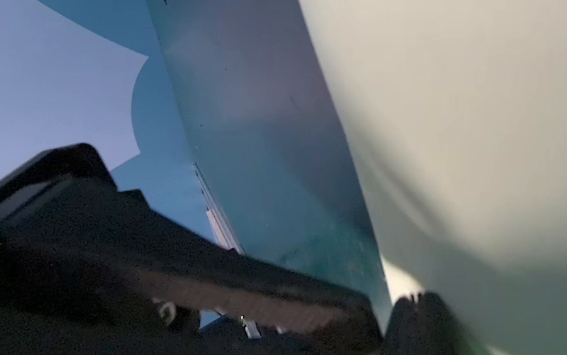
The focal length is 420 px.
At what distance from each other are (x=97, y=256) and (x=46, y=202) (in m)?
0.022

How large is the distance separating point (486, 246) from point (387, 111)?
3.2 centimetres

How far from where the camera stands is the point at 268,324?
9.6cm

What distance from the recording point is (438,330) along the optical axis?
0.271 ft

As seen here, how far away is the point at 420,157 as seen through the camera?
3.27 inches

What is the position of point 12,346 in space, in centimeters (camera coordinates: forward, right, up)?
(8.9, -4.0, -2.3)

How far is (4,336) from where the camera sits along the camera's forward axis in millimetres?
91

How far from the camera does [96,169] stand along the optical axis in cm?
14.6

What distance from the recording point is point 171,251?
4.11 inches

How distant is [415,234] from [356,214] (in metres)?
0.029

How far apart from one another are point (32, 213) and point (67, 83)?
553mm

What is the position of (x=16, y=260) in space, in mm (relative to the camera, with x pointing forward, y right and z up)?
(113, -52, -14)

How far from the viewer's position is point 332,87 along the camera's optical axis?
106 mm

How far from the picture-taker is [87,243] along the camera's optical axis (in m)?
0.107

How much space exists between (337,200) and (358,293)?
0.048 meters

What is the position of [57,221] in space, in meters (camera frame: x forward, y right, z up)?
(0.113, -0.046, -0.007)

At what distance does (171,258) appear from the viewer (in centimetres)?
10.2
